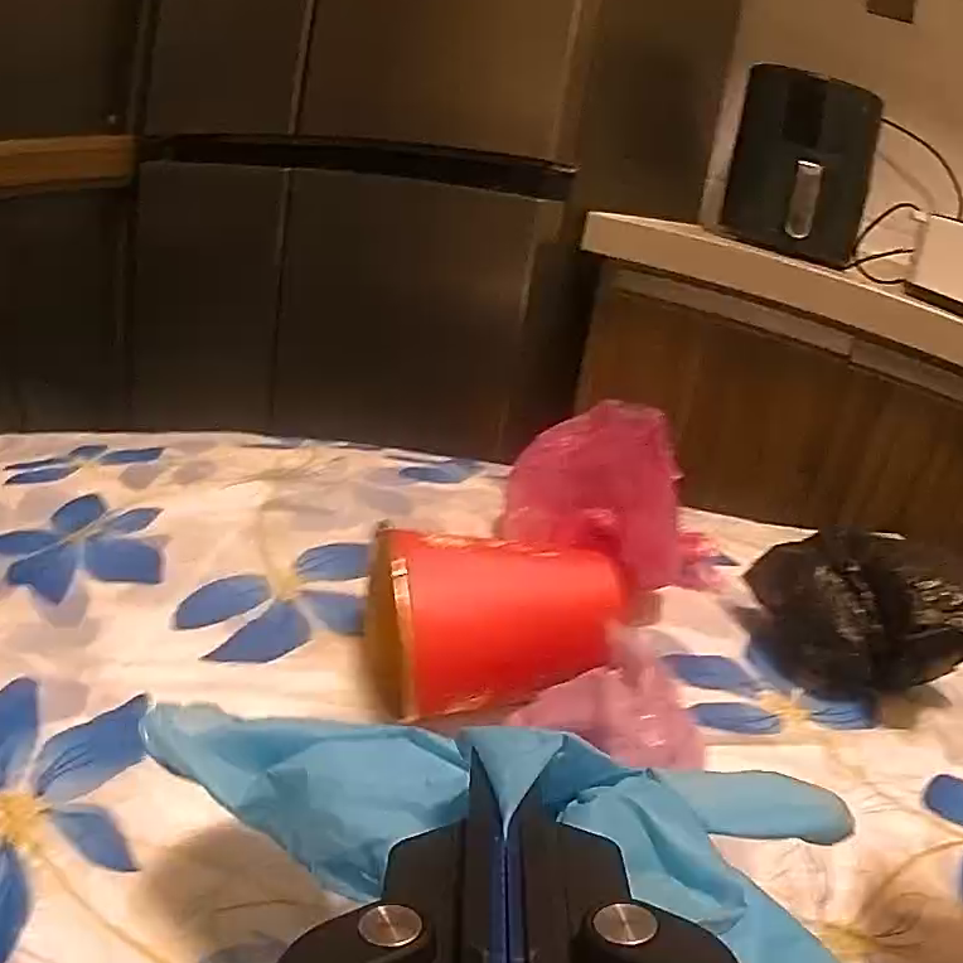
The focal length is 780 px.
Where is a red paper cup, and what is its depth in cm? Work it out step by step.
Pixel: (470, 625)
Edge pixels: (484, 706), (503, 542)
Span in pixels = sqrt((503 - 484)^2 + (706 - 542)^2) = 165 px
Physical span: about 5.8 cm
Depth = focal length * physical span / span in pixels = 780 * 5.8 / 165 = 27.4 cm
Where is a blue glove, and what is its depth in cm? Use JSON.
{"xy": [337, 795], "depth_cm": 13.4}
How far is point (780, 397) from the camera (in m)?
0.863
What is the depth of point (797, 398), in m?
0.854
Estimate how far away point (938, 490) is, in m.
0.812
